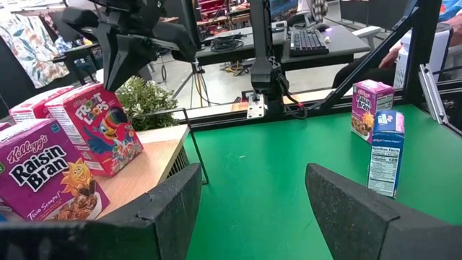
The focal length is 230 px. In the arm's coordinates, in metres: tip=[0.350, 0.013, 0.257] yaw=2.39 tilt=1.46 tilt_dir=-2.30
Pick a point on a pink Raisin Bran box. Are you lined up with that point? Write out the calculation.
Pink Raisin Bran box: at (50, 190)
Going straight down, the gripper lands: below the picture
Gap right in the picture ≈ -0.201 m
Gap up in the picture ≈ 0.088 m
Picture right, in the arm's axes = (cos(yaw), sin(yaw)) = (cos(2.39), sin(2.39)) = (-0.731, 0.683)
Picture up, in the arm's axes = (-sin(yaw), cos(yaw)) = (-0.683, -0.731)
Move = gap right * picture right + gap up * picture up = -0.201 * (-0.731, 0.683) + 0.088 * (-0.683, -0.731) = (0.087, -0.202) m
Target = tip + move = (0.350, 0.013) + (0.087, -0.202) = (0.437, -0.189) m
Length of the move = sqrt(0.087^2 + (-0.202)^2) = 0.220 m
Lined up (within 0.02 m)? 0.220 >= 0.02, so no
